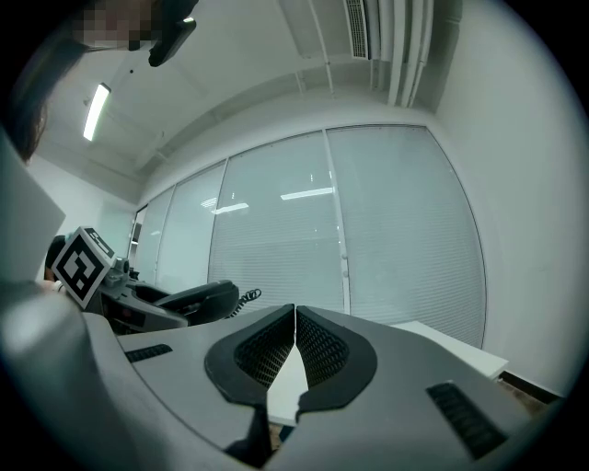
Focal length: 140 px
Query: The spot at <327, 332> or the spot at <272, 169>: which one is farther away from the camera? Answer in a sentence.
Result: In terms of distance to the camera, between the spot at <327, 332> and the spot at <272, 169> the larger belongs to the spot at <272, 169>.
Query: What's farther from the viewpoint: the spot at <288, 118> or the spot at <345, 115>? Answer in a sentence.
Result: Measured from the camera, the farther of the spot at <288, 118> and the spot at <345, 115> is the spot at <288, 118>.
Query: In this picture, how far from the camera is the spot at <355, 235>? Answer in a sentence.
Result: From where the picture was taken, the spot at <355, 235> is about 81.6 cm away.
